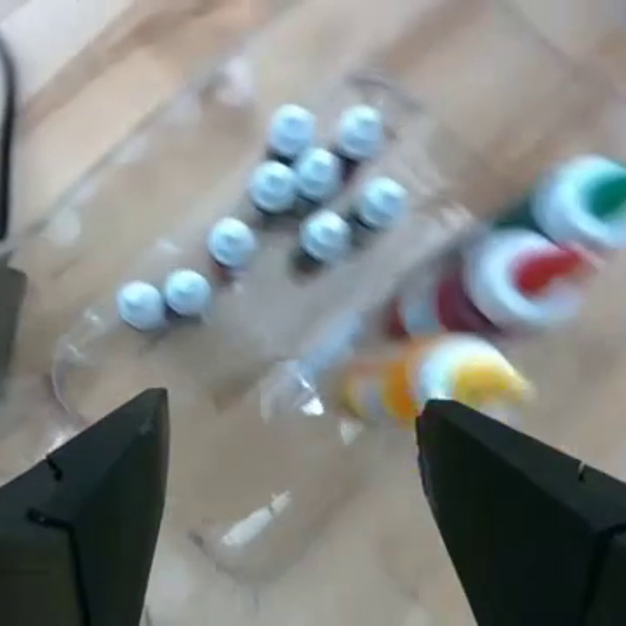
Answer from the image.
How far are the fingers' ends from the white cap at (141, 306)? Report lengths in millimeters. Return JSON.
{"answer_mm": 138}

